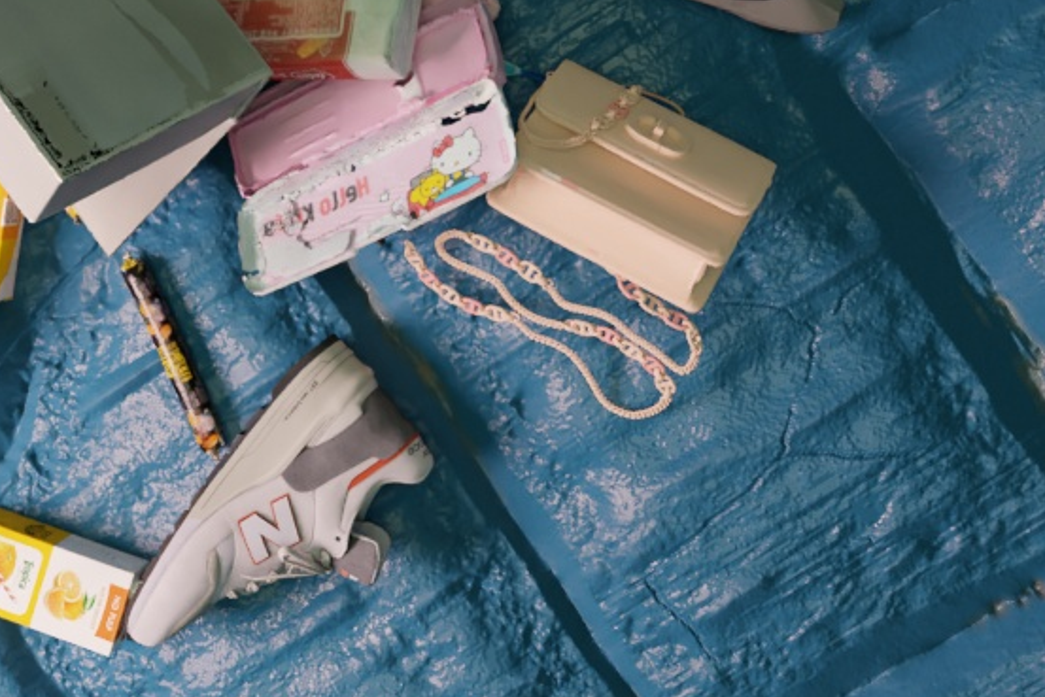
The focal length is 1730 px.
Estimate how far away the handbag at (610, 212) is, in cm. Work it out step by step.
Edges: (402, 242), (660, 413)
Real span across the view ≈ 20.1 cm
Span in pixels = √((660 − 402)² + (413 − 242)²) = 310 px
Distance = focal length × real span / span in pixels = 1730 × 20.1 / 310 = 112.2 cm
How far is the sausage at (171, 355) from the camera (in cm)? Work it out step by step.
Edges: (129, 254), (218, 454)
Real span across the view ≈ 14.8 cm
Span in pixels = √((218 − 129)² + (454 − 254)²) = 219 px
Distance = focal length × real span / span in pixels = 1730 × 14.8 / 219 = 116.9 cm
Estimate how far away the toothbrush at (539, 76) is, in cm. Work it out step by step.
Edges: (503, 69), (672, 97)
Real span across the view ≈ 11.3 cm
Span in pixels = √((672 − 503)² + (97 − 69)²) = 171 px
Distance = focal length × real span / span in pixels = 1730 × 11.3 / 171 = 114.3 cm
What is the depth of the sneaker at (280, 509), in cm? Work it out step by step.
Edges: (353, 351), (144, 645)
Real span across the view ≈ 23.5 cm
Span in pixels = √((353 − 144)² + (645 − 351)²) = 361 px
Distance = focal length × real span / span in pixels = 1730 × 23.5 / 361 = 112.6 cm
